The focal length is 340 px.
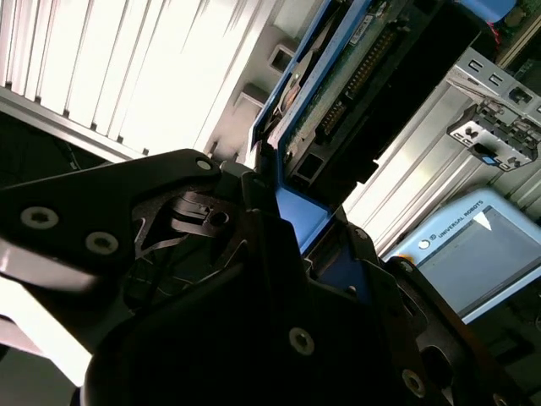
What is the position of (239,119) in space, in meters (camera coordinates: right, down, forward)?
(-0.041, -0.112, 0.459)

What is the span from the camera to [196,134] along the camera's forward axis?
1.573 ft

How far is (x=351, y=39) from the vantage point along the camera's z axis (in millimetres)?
131

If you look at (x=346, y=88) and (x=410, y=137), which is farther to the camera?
(x=410, y=137)

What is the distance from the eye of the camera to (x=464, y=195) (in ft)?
1.600

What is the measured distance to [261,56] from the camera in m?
0.420

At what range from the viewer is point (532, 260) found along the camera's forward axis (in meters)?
0.548

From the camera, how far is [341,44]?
0.136 metres

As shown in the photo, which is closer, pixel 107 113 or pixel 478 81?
pixel 478 81

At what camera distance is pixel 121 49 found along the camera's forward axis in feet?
1.389

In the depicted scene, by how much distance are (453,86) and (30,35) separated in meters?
0.548

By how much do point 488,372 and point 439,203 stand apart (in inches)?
19.08

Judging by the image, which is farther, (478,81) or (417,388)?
(478,81)

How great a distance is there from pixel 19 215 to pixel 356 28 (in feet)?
0.418

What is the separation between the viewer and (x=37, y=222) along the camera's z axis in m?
0.066

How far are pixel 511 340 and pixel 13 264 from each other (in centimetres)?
245.4

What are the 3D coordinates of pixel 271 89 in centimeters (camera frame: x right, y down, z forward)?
(0.3, -14.6, 43.6)
